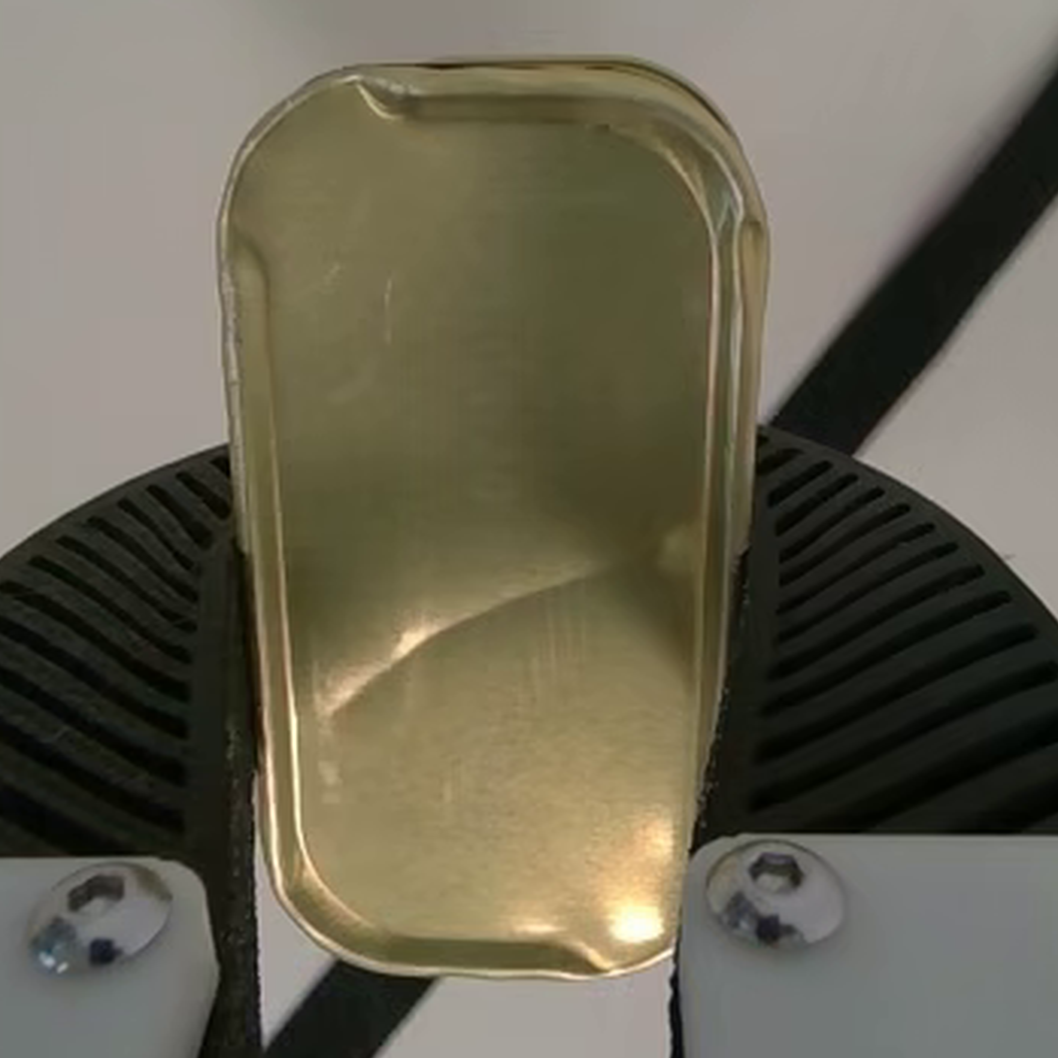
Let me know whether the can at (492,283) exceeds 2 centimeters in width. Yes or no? Yes.
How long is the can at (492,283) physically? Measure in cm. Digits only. 8.3
